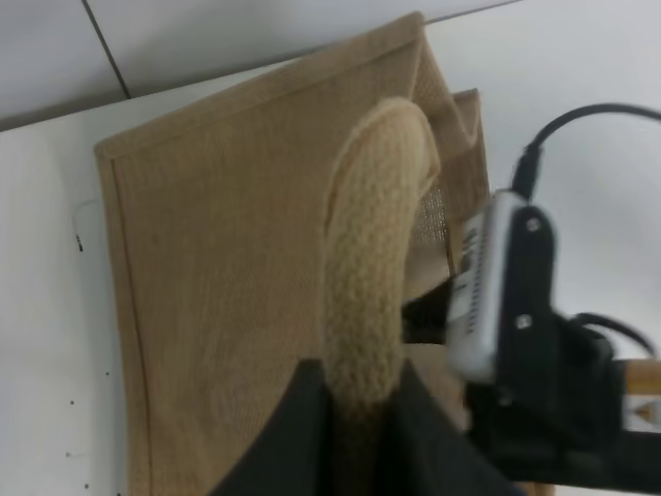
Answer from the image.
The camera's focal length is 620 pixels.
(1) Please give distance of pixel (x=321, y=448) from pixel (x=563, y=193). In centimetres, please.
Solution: Best guess: 37.9cm.
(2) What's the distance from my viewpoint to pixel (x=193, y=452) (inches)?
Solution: The camera is 15.5in from pixel (x=193, y=452).
